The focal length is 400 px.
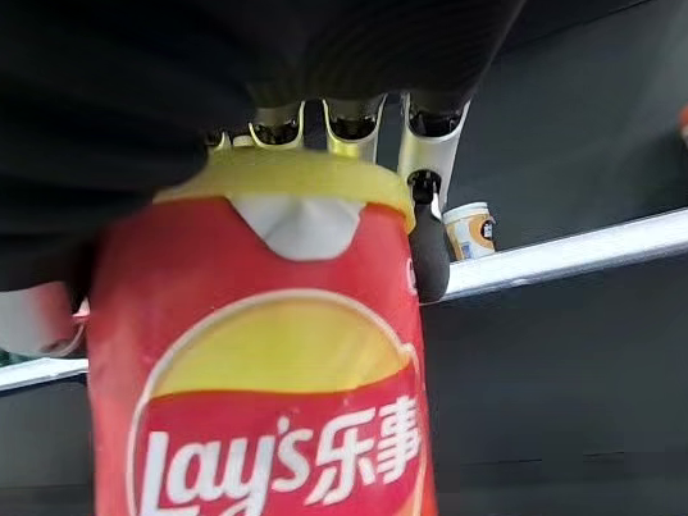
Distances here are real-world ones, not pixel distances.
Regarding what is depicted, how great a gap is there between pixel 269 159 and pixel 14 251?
0.144 feet

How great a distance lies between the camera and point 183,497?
63 mm

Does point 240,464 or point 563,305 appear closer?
point 240,464

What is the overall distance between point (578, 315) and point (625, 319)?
0.163 ft

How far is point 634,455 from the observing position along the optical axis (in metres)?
0.51

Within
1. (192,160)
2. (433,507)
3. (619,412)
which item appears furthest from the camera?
(619,412)

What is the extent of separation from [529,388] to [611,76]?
0.41 metres

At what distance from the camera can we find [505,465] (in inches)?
21.75

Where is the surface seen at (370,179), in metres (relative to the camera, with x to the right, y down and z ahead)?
(0.006, -0.016, 0.087)

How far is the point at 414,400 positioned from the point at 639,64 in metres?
0.62

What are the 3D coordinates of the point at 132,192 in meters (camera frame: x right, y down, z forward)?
(-0.032, -0.010, 0.060)

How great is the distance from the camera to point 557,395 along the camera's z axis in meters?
0.54

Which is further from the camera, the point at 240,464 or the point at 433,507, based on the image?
the point at 433,507

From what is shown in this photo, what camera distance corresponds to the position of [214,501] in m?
0.06

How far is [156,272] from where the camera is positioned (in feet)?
0.23

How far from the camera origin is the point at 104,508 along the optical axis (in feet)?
0.23

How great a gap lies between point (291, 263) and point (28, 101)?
0.04 metres

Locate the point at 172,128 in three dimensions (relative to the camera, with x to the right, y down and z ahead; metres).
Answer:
(-0.024, -0.018, 0.056)

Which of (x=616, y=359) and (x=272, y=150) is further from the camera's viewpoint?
(x=616, y=359)

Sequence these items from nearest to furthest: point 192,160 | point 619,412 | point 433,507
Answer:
point 192,160
point 433,507
point 619,412

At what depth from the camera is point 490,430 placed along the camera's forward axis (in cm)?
56.0

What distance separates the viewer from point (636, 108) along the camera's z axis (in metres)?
0.52

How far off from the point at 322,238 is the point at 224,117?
0.03 metres
